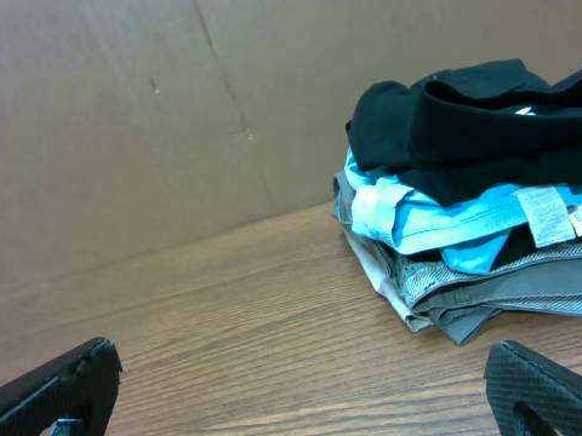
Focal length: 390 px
brown cardboard wall visible? -> yes
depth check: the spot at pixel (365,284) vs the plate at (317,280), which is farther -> I can't see the plate here.
